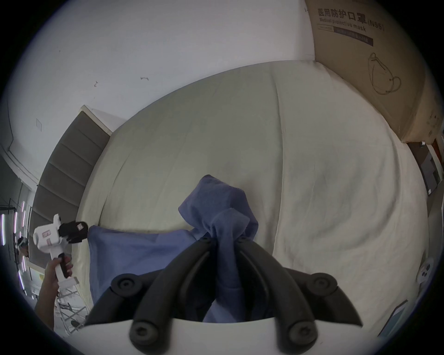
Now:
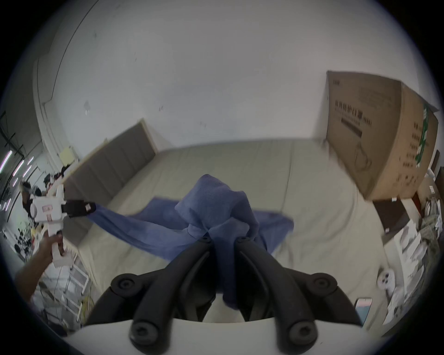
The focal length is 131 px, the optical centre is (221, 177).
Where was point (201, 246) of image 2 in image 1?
on the gripper
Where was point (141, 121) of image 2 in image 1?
[83, 109]
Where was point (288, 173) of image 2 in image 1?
[275, 99]
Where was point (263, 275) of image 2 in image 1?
on the gripper
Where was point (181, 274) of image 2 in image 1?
on the gripper
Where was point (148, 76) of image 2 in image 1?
out of view
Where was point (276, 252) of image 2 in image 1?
hidden
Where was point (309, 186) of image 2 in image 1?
[320, 114]
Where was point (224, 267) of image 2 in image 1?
on the gripper
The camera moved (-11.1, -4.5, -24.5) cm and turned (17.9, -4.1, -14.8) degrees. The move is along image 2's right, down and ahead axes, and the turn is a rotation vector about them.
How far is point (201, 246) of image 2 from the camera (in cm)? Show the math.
Match in image 1: it moves with the camera, so can't triangulate
Depth by eye ≈ 8.5 cm
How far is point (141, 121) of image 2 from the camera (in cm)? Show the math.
Match in image 1: (83, 109)
Lens distortion: too large to triangulate
Depth by eye ≈ 101.0 cm
